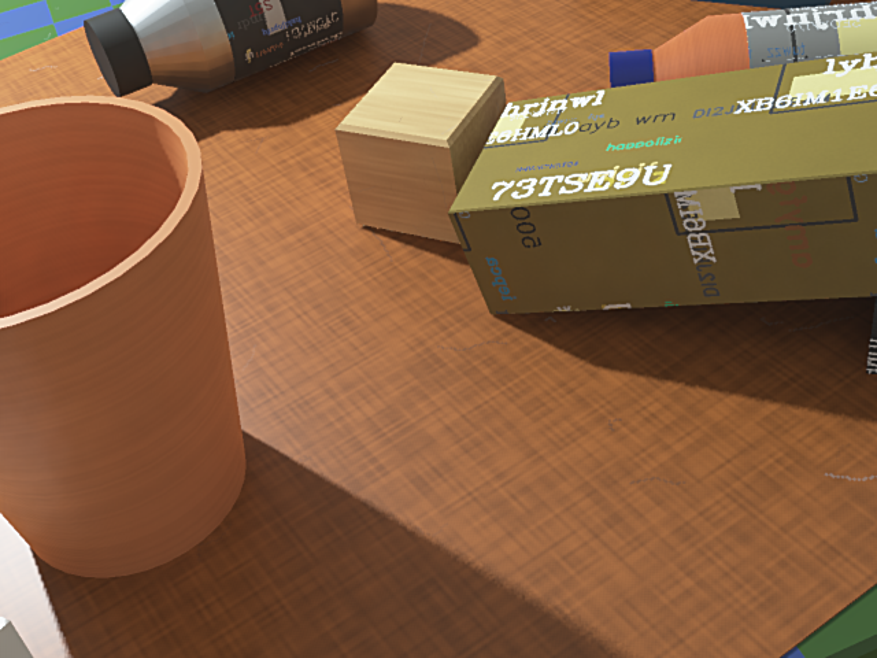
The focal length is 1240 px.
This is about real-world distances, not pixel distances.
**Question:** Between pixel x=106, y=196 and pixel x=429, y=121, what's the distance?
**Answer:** 10 cm

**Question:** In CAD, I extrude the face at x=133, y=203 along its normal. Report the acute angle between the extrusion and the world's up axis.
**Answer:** 82°

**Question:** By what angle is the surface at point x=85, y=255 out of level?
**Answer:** 82°

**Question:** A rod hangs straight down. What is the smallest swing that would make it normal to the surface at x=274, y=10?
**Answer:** 77°

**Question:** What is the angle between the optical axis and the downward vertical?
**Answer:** 49°

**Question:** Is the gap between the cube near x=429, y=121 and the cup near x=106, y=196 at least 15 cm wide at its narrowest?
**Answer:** No

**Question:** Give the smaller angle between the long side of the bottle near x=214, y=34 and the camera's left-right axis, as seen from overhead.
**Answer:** 30°

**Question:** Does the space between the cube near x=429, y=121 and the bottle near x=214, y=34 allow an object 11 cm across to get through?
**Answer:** No

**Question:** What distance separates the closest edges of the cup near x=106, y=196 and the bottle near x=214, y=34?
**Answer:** 14 cm

